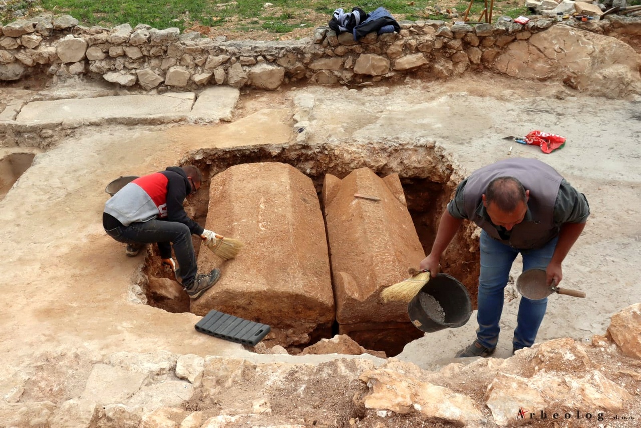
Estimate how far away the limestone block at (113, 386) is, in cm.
310.2
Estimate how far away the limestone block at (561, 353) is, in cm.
270.5
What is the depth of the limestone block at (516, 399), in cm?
246.3
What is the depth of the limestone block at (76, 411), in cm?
275.0
